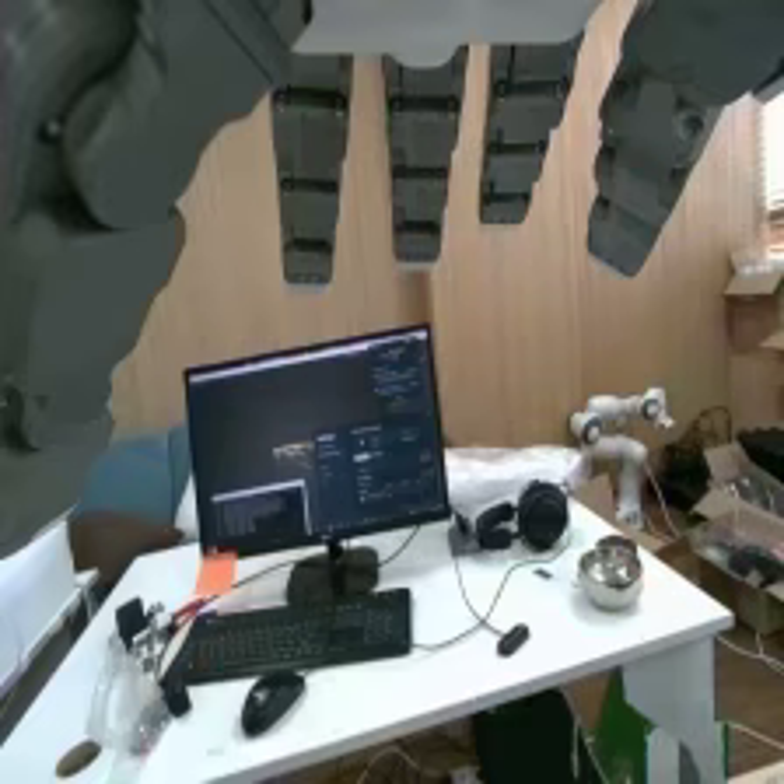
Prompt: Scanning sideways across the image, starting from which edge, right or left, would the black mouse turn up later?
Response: right

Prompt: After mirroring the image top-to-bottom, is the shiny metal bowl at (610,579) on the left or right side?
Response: right

